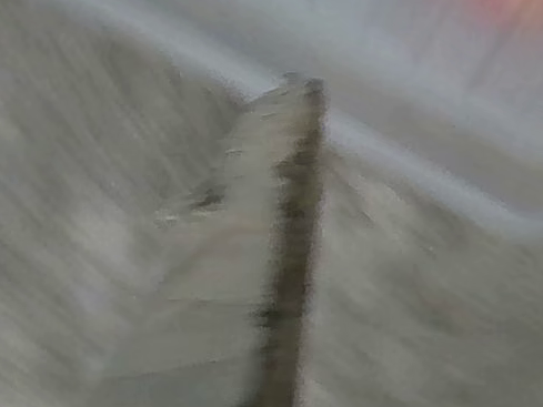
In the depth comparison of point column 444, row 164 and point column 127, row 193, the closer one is point column 444, row 164.
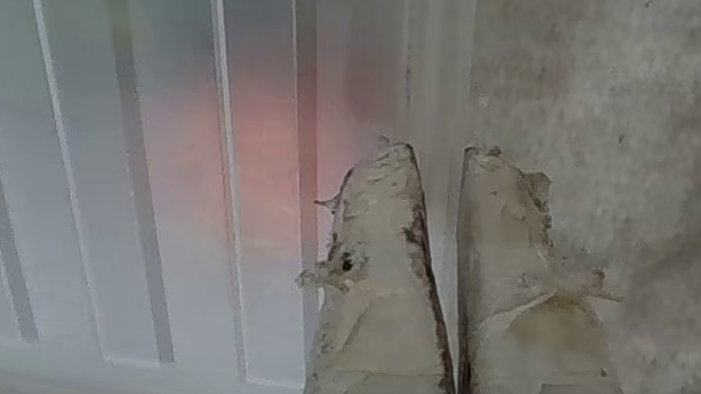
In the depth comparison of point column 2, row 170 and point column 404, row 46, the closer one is point column 404, row 46.
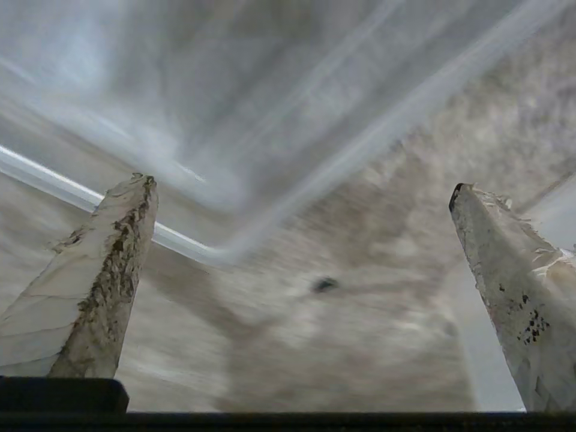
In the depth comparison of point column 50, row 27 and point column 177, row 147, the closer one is point column 50, row 27.
